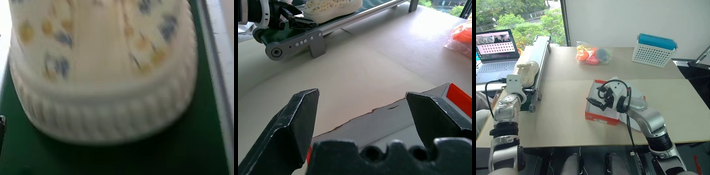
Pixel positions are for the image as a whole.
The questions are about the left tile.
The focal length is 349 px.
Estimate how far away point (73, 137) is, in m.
0.11
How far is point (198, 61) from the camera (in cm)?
12.4
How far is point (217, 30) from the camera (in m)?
0.12
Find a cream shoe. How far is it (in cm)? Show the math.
Location: (100, 23)
Opposite edges: (12, 24), (189, 15)
Span in pixels = √((189 − 12)² + (24 − 15)²) = 177 px
Real span ≈ 5.7 cm
Depth = focal length × real span ÷ span in pixels = 349 × 5.7 ÷ 177 = 11.2 cm
